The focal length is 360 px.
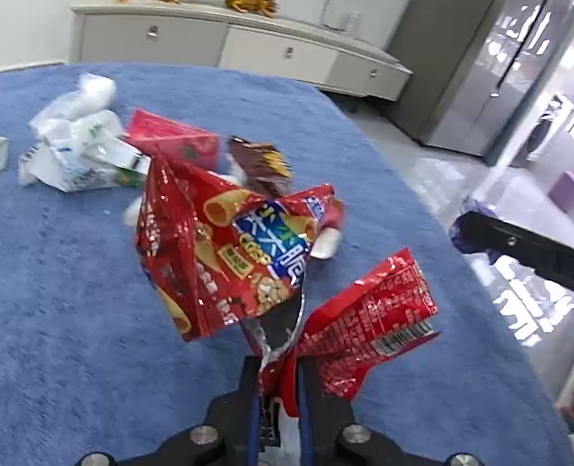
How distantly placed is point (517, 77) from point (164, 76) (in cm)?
239.6

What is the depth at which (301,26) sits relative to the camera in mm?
1534

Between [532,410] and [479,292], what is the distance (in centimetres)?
11.9

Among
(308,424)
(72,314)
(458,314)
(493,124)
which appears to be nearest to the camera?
(308,424)

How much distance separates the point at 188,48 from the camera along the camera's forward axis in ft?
4.161

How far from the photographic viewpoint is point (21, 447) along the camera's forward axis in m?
0.098

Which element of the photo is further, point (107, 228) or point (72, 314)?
point (107, 228)

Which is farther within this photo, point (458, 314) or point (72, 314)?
point (458, 314)

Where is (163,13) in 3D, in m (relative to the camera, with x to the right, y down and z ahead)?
(-0.458, -0.852, 1.103)

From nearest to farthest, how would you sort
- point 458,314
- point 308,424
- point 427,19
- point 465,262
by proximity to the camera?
point 308,424 < point 458,314 < point 465,262 < point 427,19

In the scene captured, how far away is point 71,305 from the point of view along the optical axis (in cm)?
15.7

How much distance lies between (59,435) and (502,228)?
24.7 cm

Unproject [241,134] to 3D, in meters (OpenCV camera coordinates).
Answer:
(-0.043, -0.096, 0.333)

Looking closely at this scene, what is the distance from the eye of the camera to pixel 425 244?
1.004 feet

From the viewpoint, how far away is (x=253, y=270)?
0.119 metres

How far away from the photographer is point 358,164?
369mm

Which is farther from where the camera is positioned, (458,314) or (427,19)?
(427,19)

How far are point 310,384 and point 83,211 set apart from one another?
0.611 ft

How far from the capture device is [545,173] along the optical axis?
10.277ft

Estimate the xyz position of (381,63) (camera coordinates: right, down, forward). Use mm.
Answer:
(532, -967, 1790)

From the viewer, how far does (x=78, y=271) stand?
172mm

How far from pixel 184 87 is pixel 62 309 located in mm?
302

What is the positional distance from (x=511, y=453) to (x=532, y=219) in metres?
2.519
